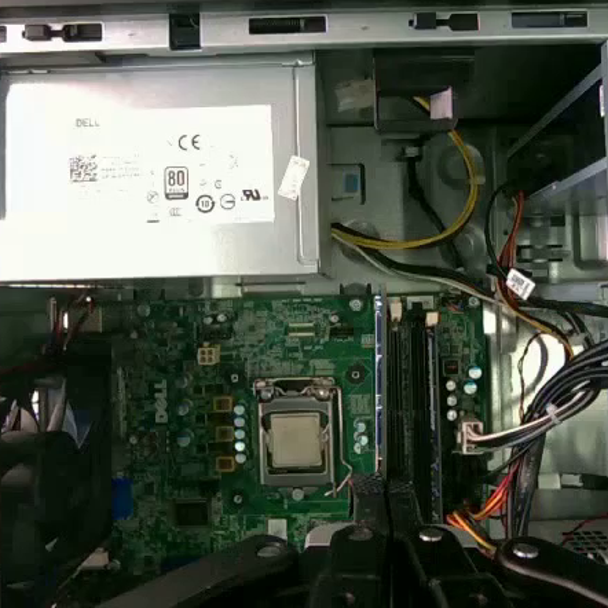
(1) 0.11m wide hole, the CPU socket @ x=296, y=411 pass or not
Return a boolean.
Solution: true
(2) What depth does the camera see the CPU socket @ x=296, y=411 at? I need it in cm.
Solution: 33.3cm
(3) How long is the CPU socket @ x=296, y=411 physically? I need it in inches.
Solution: 2.6in
